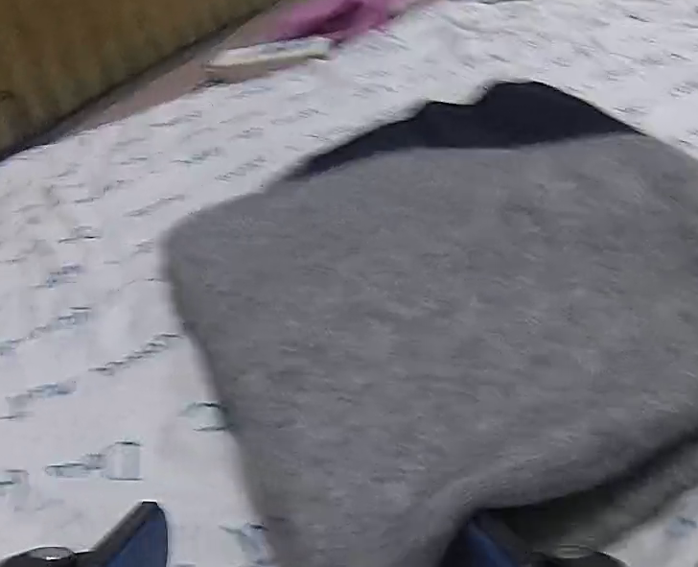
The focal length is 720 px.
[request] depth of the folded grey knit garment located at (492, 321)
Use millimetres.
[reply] I'd estimate 198 mm.
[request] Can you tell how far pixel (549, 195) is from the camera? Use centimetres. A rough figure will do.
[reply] Estimated at 24 cm.
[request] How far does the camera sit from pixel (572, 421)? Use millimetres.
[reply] Roughly 158 mm.
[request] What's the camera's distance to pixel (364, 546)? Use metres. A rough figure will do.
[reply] Approximately 0.14 m.
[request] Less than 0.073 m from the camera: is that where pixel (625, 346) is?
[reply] No
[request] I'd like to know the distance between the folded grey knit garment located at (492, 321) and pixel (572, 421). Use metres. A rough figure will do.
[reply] Around 0.05 m.
